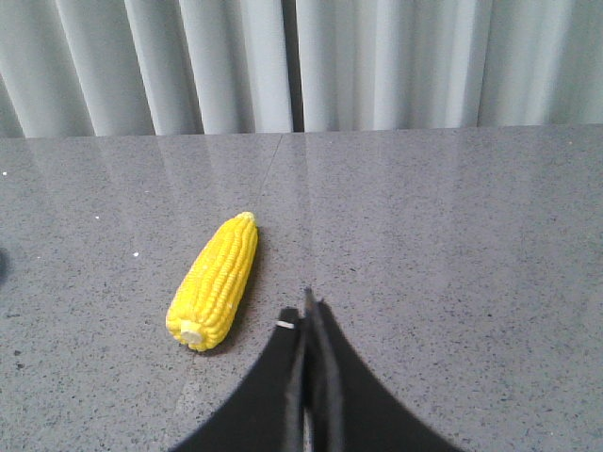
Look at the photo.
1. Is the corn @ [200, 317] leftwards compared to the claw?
yes
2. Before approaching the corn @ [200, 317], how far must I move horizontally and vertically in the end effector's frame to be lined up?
left: 0.079 m, down: 0.125 m
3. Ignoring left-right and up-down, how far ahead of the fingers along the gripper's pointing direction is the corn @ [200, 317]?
0.204 m
